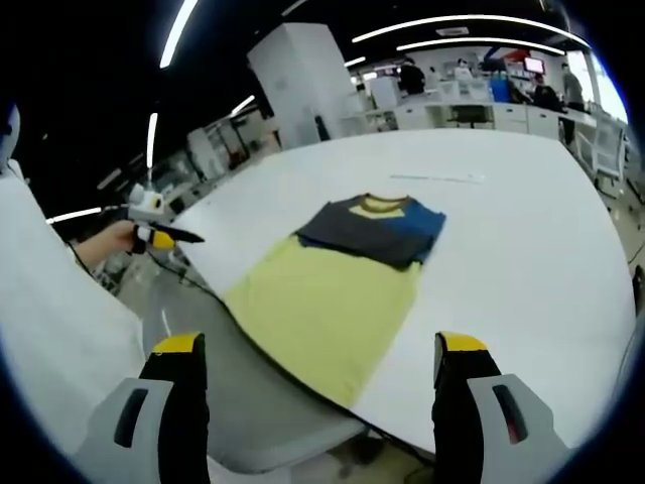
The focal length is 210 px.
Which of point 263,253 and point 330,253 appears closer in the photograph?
point 330,253

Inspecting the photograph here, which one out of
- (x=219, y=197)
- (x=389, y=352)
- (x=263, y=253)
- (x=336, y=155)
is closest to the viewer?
(x=389, y=352)

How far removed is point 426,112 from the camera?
1830mm

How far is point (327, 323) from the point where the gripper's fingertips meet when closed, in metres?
0.195

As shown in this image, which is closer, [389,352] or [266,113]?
[389,352]

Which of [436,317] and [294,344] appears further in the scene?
[294,344]

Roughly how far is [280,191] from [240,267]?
0.467 metres

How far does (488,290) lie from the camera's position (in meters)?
0.233

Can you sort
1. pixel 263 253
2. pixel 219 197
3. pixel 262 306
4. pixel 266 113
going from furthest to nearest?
pixel 266 113 → pixel 219 197 → pixel 263 253 → pixel 262 306

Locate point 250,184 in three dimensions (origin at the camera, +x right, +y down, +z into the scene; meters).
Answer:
(-0.432, -0.369, 1.268)

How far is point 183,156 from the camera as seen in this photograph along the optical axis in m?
4.503

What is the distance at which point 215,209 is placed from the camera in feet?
3.796

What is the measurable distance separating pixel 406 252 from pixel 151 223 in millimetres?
521

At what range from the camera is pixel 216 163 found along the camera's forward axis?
5072 mm

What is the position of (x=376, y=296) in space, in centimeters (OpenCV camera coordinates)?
(8.8, 8.4, 31.4)

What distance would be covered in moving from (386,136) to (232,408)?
1.252m

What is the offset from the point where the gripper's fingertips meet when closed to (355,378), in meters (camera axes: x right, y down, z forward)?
(0.034, 0.114, 0.097)

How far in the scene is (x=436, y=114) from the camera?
6.795 feet

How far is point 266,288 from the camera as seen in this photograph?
42.7 cm

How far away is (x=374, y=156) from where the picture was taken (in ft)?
2.698

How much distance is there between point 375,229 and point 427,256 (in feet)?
0.445

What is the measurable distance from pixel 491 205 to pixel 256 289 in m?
0.548

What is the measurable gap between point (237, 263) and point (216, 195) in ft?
3.844

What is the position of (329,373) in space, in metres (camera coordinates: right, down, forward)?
(0.013, 0.172, 0.243)

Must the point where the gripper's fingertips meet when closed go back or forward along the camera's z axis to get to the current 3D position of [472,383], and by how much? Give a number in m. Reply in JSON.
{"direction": "back", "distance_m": 0.077}

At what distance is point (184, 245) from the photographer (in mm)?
888

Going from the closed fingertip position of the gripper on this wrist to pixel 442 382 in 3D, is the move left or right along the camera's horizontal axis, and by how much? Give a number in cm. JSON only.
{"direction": "right", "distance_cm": 4.0}
